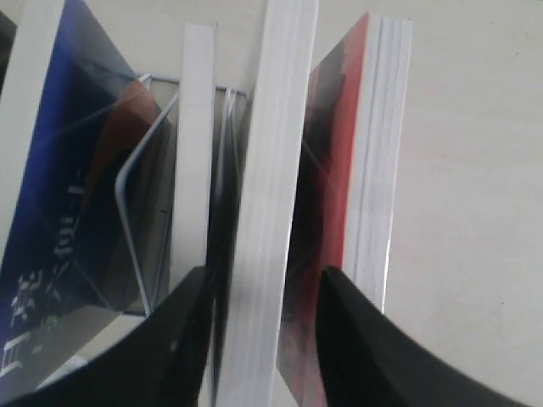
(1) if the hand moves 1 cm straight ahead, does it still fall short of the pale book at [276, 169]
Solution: Yes.
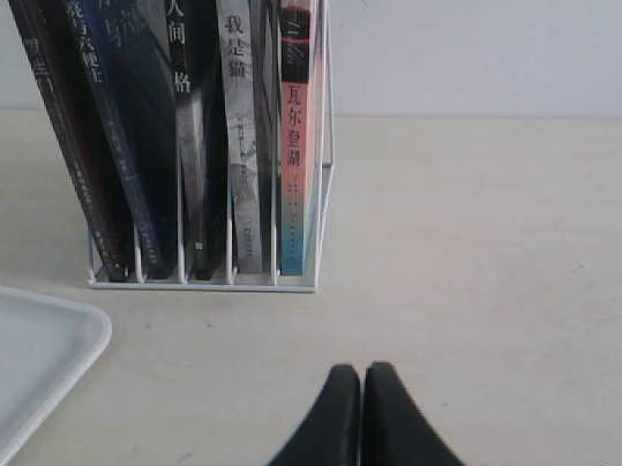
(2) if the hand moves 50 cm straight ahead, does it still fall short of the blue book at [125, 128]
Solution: No.
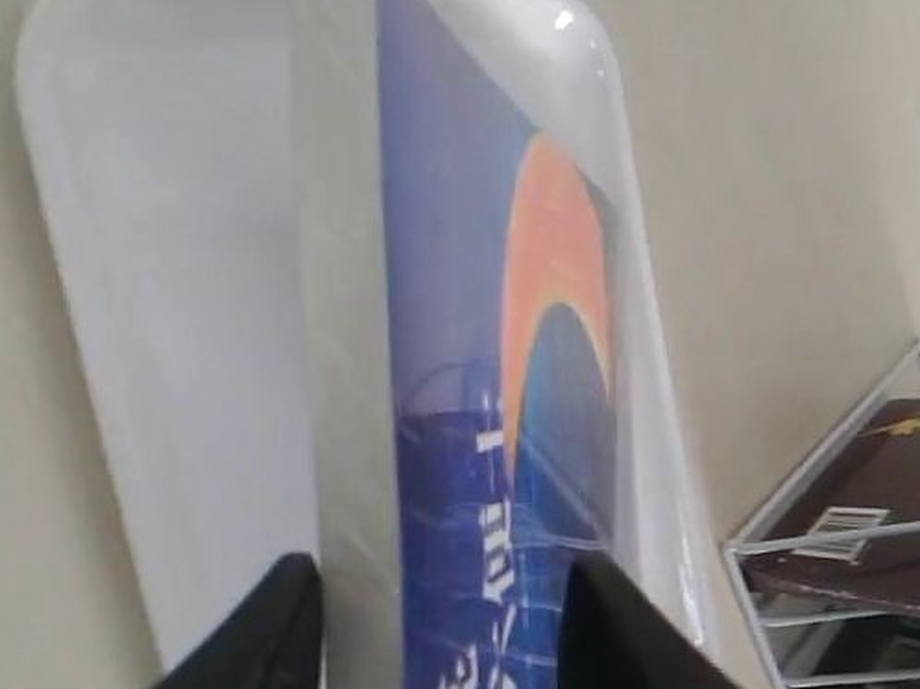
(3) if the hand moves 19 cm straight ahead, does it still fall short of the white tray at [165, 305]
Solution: No.
